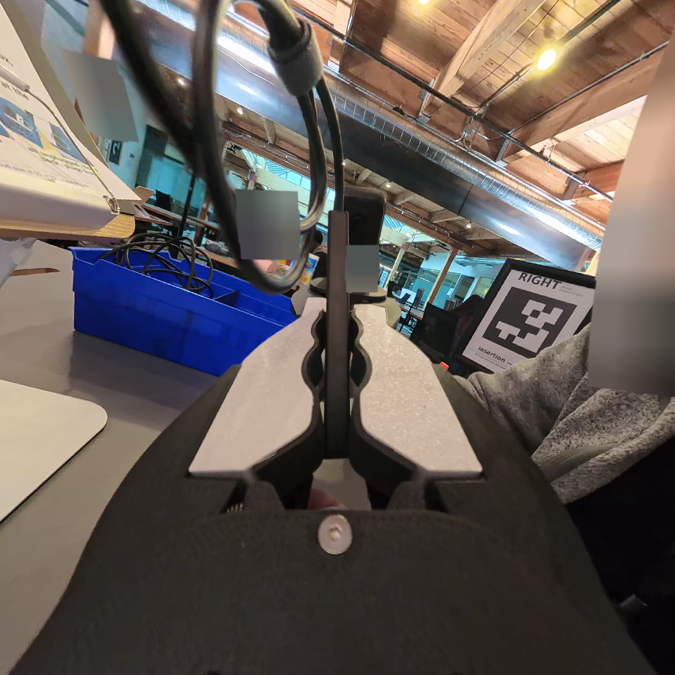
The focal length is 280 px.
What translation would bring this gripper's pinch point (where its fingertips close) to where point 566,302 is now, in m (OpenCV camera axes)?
(0.528, -0.070, 0.509)

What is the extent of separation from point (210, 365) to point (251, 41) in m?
4.115

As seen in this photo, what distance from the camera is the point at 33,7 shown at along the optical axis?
374.5cm

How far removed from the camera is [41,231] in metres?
0.162

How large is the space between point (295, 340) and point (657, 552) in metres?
0.323

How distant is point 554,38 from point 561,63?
0.272 metres

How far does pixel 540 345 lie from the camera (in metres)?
0.677

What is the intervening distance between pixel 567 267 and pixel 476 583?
18.658ft

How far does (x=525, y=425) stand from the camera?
1.245ft

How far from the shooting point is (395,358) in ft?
0.316

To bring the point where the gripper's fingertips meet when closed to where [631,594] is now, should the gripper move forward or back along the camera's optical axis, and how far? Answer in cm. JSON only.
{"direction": "forward", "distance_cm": 7.2}

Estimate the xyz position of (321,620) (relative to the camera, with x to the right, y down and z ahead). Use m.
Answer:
(-0.002, 0.040, 0.040)

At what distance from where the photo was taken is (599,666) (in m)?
0.037

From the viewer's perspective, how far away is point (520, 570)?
4.5 centimetres

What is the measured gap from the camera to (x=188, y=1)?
2.783 m

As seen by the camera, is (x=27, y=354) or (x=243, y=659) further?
(x=27, y=354)

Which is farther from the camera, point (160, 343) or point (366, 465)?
point (160, 343)

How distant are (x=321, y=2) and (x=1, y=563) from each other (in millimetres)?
4658

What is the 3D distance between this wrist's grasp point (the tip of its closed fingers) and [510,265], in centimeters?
78.8

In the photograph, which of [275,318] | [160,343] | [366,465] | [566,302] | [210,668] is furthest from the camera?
[566,302]

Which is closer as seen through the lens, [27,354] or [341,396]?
[341,396]

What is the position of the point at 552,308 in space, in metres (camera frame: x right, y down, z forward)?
(0.509, -0.070, 0.671)

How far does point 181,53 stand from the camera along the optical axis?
3387mm

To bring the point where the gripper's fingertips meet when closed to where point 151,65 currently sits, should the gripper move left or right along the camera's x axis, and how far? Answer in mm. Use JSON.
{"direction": "left", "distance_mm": 35}

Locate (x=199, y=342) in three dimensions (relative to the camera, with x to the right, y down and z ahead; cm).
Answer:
(-17.7, 0.7, 36.3)

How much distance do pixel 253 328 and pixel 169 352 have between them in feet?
0.390

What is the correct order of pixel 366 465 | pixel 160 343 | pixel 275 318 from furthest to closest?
pixel 275 318 > pixel 160 343 > pixel 366 465
